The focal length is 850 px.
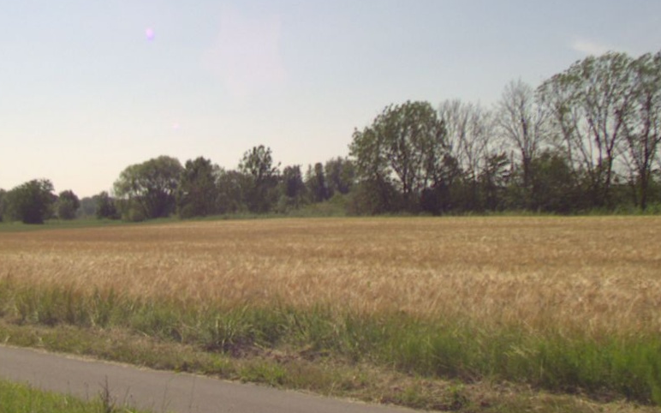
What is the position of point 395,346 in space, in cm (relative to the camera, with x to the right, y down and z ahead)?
(68, 153, 975)

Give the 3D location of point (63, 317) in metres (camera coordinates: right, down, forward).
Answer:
(-4.28, 1.73, 13.22)

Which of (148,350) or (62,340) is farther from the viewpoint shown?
(62,340)

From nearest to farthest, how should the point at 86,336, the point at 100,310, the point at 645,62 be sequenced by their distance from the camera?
1. the point at 86,336
2. the point at 100,310
3. the point at 645,62

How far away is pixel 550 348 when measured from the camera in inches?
348

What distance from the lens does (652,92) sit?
272ft

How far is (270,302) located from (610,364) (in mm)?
4639

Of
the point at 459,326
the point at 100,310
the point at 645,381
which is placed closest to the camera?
the point at 645,381

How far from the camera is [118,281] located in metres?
15.8

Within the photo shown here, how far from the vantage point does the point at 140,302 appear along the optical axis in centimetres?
1329

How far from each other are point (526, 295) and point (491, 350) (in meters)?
3.08

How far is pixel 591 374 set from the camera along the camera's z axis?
28.2ft

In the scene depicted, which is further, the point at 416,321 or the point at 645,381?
the point at 416,321

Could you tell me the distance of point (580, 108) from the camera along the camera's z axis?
274 feet

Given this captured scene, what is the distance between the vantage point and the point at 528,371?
9.02m

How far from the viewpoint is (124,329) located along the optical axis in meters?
12.4

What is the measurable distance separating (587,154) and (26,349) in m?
77.9

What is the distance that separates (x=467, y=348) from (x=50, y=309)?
281 inches

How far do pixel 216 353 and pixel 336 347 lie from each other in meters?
1.56

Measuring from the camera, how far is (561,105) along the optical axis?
83400 millimetres

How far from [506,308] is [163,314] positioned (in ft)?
15.3

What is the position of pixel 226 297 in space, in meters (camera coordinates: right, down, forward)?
(-1.64, 1.38, 13.15)
